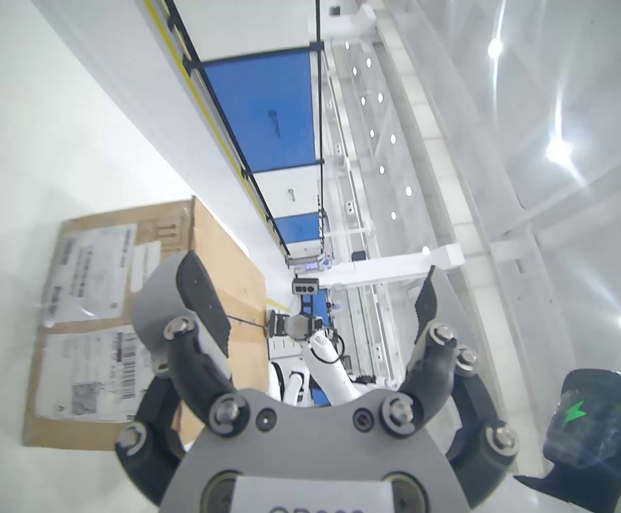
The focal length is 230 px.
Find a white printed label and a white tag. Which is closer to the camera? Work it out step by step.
White printed label: at (95, 376), depth: about 19.6 cm
White tag: at (89, 277), depth: about 22.7 cm
Depths: 19.6 < 22.7
Closer: white printed label
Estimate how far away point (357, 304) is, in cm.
702.7
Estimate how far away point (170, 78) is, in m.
1.617
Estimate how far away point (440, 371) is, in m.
0.070
